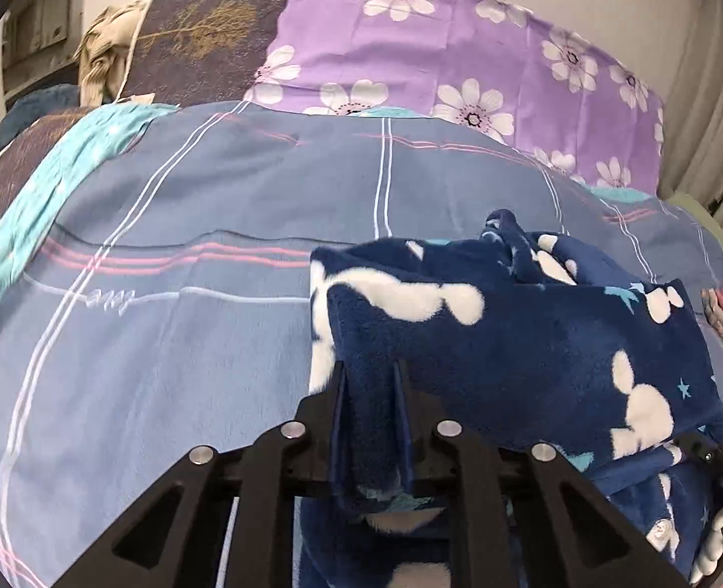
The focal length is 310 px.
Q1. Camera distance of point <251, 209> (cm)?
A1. 32.0 cm or so.

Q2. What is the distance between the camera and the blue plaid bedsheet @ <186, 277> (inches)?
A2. It's roughly 9.0 in from the lens.

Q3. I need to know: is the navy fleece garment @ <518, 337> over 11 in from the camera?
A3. nope

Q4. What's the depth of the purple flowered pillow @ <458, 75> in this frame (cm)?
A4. The depth is 66.1 cm.

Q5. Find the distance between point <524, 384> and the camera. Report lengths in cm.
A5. It's about 13.9 cm away.

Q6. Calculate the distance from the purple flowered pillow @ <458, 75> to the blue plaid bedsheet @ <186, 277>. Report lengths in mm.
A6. My estimate is 833 mm.

